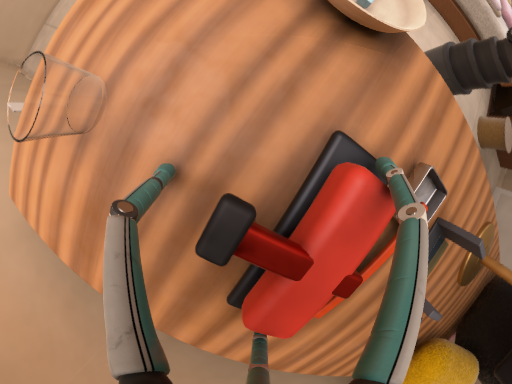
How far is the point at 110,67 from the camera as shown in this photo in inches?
5.46

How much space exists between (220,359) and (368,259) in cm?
35.2

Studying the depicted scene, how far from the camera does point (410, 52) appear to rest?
0.15 metres

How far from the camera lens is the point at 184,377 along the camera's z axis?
0.754 ft

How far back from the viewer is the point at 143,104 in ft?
0.50

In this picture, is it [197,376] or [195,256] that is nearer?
[195,256]

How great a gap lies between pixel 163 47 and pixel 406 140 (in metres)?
0.27

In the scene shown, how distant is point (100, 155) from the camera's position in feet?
0.53

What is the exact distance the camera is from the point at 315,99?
16.0cm

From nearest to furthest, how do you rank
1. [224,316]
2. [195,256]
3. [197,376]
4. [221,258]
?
[221,258], [195,256], [224,316], [197,376]

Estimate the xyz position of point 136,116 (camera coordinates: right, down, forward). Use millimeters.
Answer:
(-111, -70, 155)

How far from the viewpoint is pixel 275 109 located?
0.16 m

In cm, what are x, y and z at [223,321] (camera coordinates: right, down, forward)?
(-4.1, 16.4, 21.7)

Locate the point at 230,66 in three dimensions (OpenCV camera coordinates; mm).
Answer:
(-22, -108, 150)

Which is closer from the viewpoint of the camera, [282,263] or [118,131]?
[282,263]

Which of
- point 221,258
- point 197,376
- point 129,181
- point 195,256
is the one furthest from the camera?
point 197,376

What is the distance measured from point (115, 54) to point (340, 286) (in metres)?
0.30

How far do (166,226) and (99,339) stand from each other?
26.7 cm

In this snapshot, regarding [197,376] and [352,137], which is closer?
[352,137]

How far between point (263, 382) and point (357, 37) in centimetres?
29.3

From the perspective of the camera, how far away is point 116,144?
159 millimetres

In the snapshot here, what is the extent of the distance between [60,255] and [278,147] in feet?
1.10

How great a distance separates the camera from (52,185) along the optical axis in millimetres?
162
